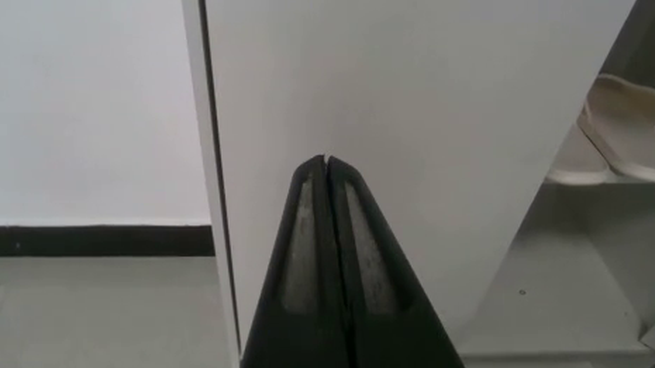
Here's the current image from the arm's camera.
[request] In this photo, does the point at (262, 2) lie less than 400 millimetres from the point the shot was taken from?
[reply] Yes.
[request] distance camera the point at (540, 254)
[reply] Around 604 millimetres.
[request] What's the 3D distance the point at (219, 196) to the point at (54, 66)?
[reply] Around 337 millimetres.
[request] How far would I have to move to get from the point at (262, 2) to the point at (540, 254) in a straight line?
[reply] Around 512 millimetres.
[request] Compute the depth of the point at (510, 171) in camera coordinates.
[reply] Around 325 millimetres.
